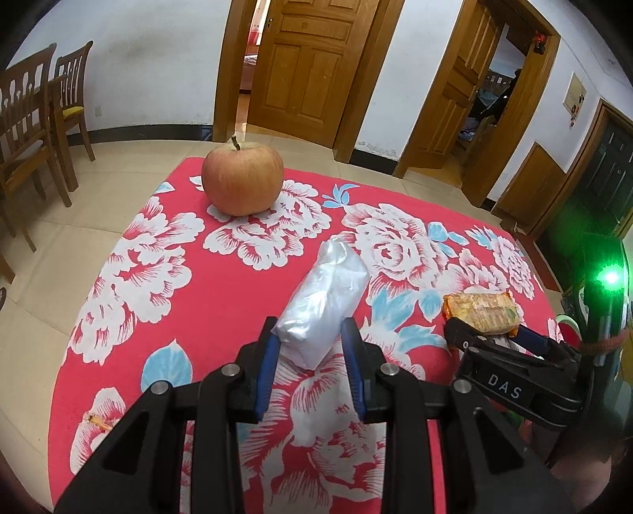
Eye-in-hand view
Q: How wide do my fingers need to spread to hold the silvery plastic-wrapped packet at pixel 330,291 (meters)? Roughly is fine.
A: Around 0.03 meters.
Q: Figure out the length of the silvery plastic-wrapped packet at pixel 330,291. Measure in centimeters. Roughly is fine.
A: Around 7 centimeters.
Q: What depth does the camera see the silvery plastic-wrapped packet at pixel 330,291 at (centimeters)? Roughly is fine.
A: Around 12 centimeters.
